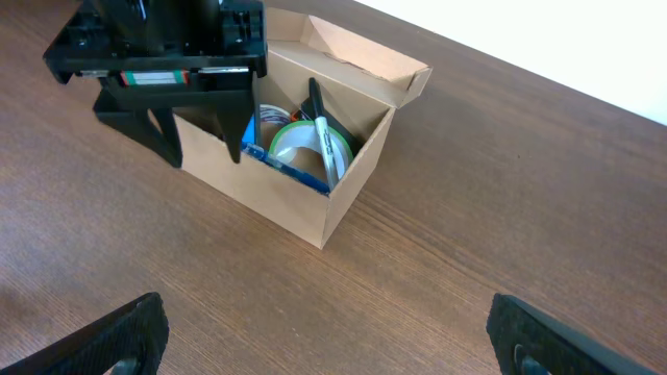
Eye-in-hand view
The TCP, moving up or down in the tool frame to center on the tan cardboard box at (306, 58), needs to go 0.042 m up.
